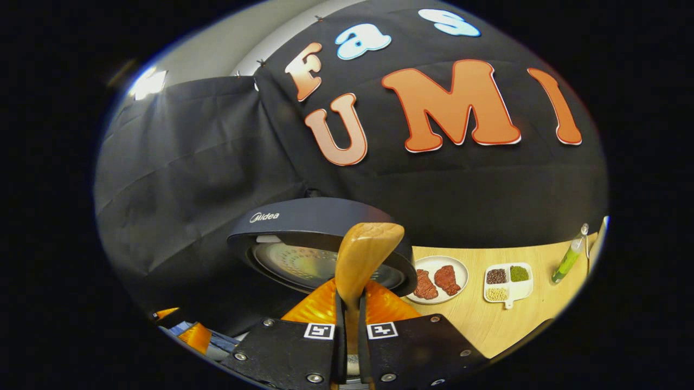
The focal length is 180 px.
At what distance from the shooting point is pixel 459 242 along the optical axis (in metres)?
0.528

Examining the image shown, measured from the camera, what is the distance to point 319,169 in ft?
2.694

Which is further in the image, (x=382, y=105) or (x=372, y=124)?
(x=372, y=124)

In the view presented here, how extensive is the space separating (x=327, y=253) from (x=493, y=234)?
0.579m

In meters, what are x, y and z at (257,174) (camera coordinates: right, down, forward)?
(-0.457, -0.139, 0.793)

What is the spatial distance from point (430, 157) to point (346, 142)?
12.51 inches

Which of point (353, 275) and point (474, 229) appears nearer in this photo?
point (353, 275)

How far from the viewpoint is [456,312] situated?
0.909 ft

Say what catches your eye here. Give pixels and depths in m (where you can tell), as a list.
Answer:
- spoon handle [366,254]: 0.088 m
- small green bottle [566,262]
- lid [320,244]: 0.115 m

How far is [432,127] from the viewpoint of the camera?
419 millimetres

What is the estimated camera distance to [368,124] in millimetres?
539

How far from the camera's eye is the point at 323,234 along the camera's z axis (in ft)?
0.351

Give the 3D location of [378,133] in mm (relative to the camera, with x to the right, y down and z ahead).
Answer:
(99, -246, 535)

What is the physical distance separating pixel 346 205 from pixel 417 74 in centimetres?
51.0

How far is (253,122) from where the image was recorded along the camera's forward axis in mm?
782

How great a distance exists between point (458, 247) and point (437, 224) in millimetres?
145

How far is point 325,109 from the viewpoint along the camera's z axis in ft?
2.009

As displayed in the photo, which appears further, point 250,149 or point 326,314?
point 250,149
